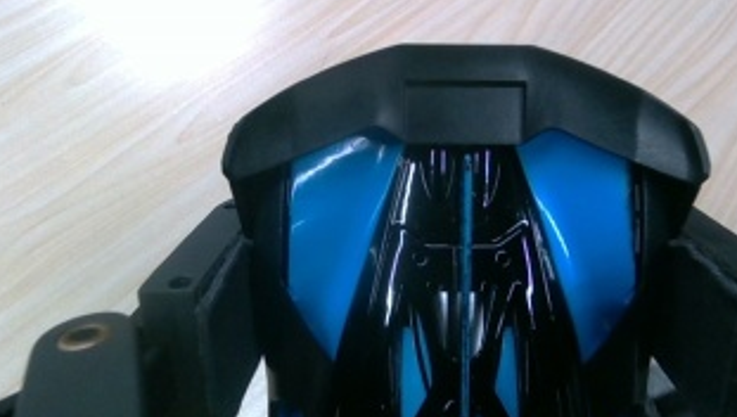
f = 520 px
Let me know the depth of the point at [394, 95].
About 6.8 centimetres.
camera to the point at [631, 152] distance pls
About 6.9 centimetres.
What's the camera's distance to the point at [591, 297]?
About 6.9 centimetres.
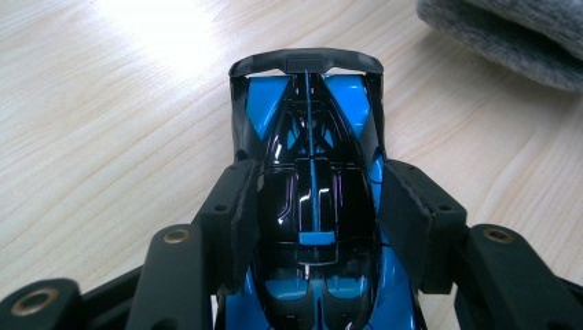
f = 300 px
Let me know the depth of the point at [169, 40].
About 18.9 centimetres.
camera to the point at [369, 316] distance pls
About 8.1 centimetres.
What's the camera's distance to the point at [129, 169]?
About 14.5 centimetres.
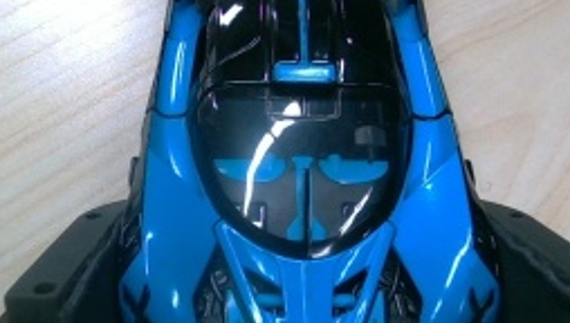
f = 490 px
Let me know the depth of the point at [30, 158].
About 12.0 centimetres.
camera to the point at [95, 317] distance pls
About 6.8 centimetres.
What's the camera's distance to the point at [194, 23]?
About 9.9 centimetres.
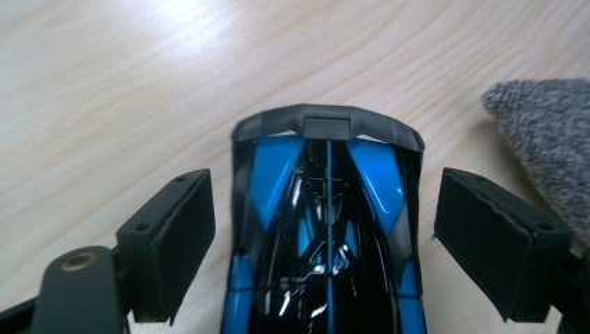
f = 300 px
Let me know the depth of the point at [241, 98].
About 15.3 centimetres.
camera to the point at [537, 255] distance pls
About 6.1 centimetres.
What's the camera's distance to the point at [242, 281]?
About 9.3 centimetres.
